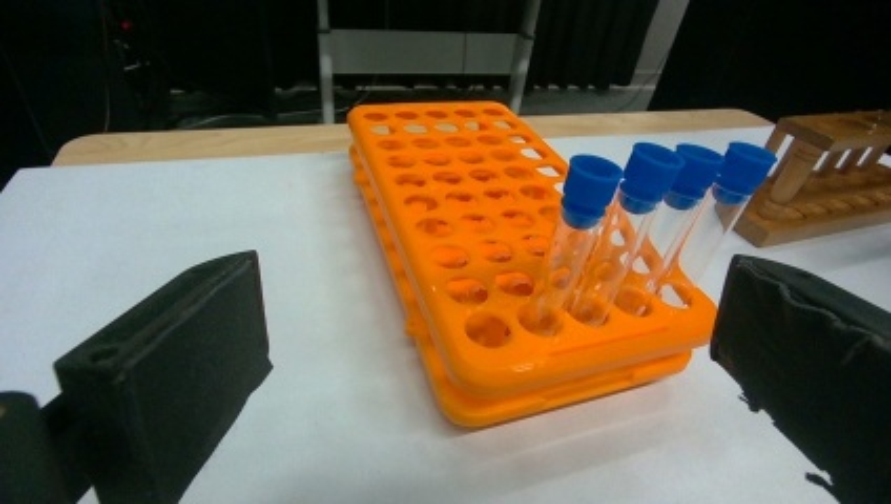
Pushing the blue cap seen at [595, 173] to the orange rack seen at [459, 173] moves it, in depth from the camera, farther
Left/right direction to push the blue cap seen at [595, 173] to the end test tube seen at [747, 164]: right.
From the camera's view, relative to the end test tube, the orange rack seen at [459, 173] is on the left.
